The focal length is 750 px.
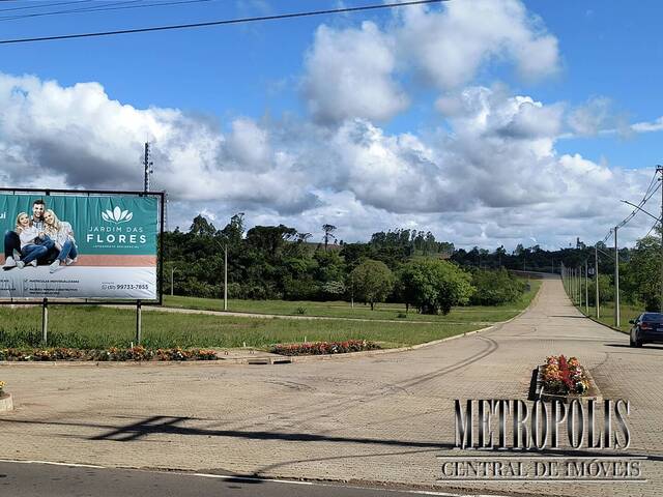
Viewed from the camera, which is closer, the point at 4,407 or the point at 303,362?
the point at 4,407

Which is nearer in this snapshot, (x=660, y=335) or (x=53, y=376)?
(x=53, y=376)

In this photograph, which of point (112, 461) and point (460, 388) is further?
point (460, 388)

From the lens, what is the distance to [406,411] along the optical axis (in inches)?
494

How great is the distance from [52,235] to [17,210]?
1.29 m

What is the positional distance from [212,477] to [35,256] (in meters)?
17.7

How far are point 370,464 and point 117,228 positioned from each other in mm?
17272

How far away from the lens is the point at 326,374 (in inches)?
714

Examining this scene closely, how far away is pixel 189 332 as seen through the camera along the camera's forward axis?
103 feet

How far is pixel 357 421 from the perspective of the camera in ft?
37.7

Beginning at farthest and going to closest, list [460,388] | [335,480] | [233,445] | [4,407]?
[460,388] → [4,407] → [233,445] → [335,480]

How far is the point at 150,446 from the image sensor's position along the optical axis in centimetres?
945

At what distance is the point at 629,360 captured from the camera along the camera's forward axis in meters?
23.5

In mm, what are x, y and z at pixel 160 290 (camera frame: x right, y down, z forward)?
(-5637, 1379, 24500)

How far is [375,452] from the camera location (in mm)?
9227

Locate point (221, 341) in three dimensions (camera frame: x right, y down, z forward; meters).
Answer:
(-3.84, 3.23, 25.92)

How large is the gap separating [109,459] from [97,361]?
11663mm

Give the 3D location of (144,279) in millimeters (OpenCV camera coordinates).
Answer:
(-6010, 982, 23953)

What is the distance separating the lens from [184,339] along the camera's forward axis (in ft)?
85.8

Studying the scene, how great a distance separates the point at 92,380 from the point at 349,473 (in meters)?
9.92

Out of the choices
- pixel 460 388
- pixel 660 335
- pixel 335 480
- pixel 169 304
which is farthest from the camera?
pixel 169 304

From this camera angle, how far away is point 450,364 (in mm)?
21031

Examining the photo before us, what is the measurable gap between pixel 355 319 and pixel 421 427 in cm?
4695
